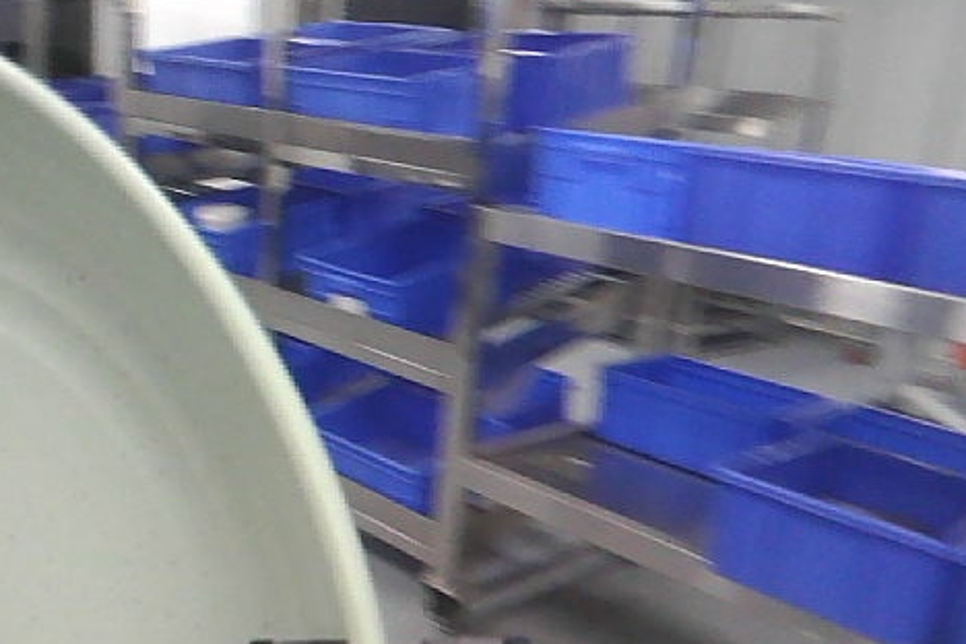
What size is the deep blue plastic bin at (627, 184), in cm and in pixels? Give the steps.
True size ~ 29.2 cm
Edge pixels: (534, 174), (686, 191)
Apparent size = sqrt((686 - 534)**2 + (191 - 174)**2) = 153 px
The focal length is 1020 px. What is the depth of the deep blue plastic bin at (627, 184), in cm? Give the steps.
Distance = focal length * true size / apparent size = 1020 * 29.2 / 153 = 194.7 cm
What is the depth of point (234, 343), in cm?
12.0
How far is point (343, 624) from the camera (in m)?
0.110
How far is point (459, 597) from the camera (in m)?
2.166
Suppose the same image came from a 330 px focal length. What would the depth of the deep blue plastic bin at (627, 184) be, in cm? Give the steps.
Distance = focal length * true size / apparent size = 330 * 29.2 / 153 = 63.0 cm
